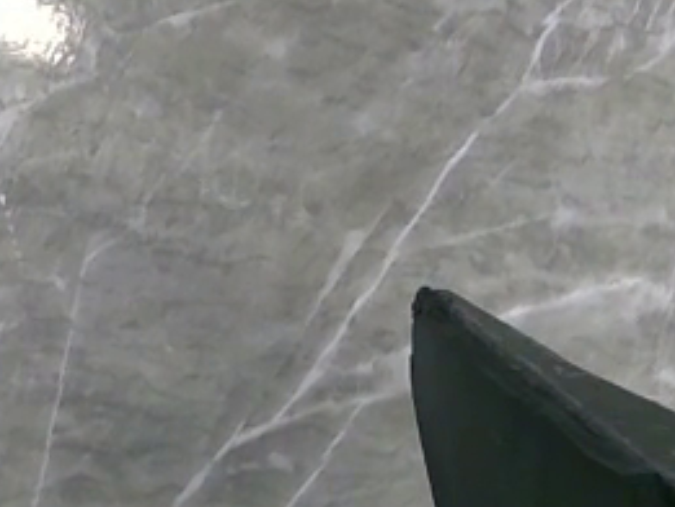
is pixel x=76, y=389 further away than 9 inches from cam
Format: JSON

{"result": true}

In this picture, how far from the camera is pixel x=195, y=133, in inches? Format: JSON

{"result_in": 12}

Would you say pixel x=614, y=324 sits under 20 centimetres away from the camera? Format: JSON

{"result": false}

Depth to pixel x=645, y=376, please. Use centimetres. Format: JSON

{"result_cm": 36}

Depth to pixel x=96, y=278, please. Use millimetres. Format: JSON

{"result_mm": 301}

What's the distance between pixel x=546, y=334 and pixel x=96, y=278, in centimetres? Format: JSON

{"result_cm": 15}

